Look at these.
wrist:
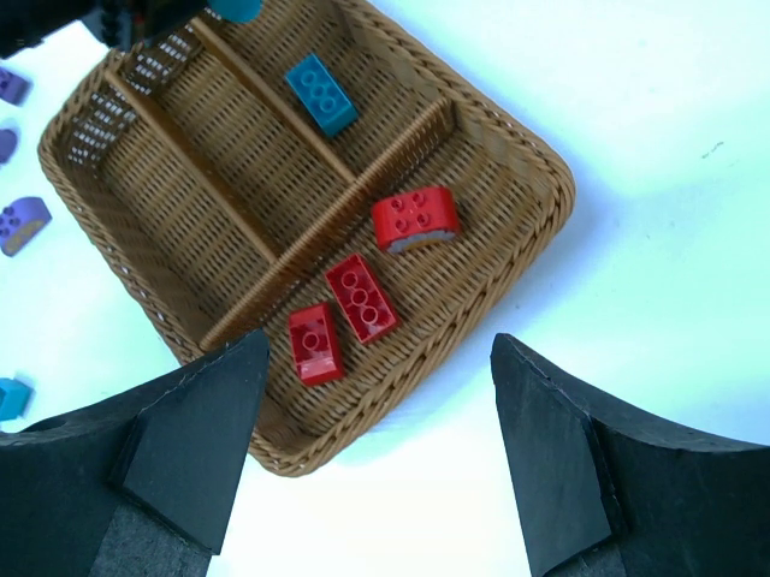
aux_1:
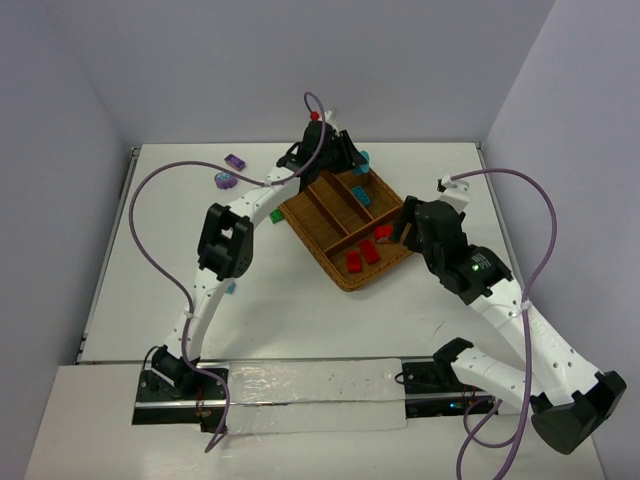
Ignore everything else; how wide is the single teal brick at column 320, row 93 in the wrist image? Roughly 1.4 in
